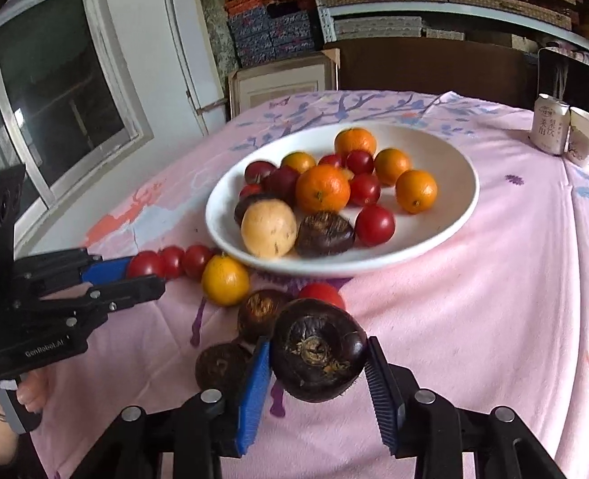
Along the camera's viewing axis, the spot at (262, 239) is 19.5 centimeters out.
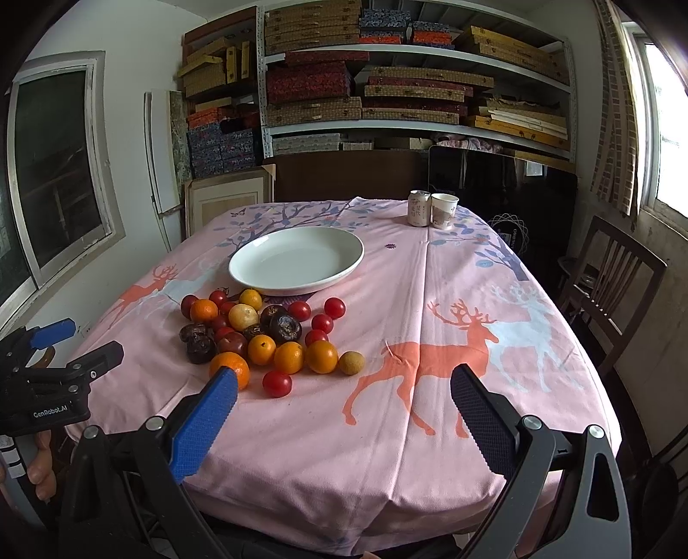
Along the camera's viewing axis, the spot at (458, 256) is 51.4 centimeters out.
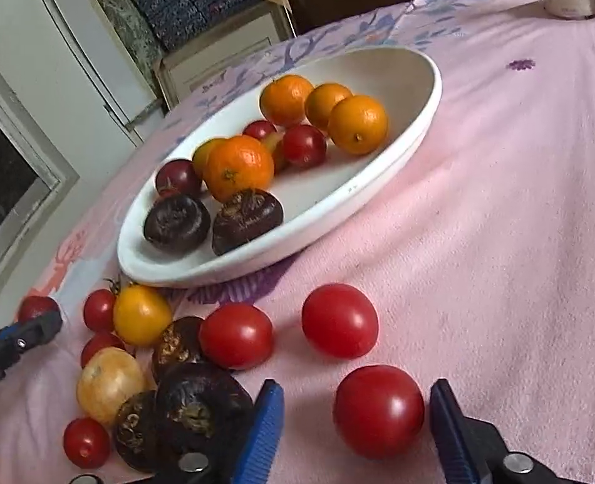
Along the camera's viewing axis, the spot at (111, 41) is 132.9 centimeters out.
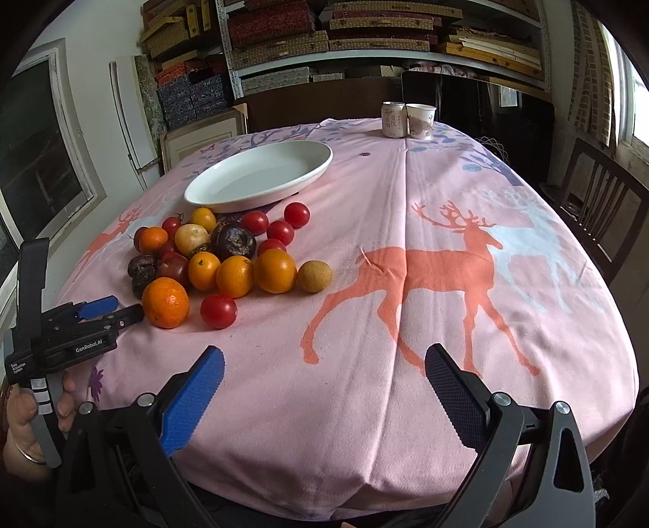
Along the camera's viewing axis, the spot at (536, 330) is 14.5 centimeters out.
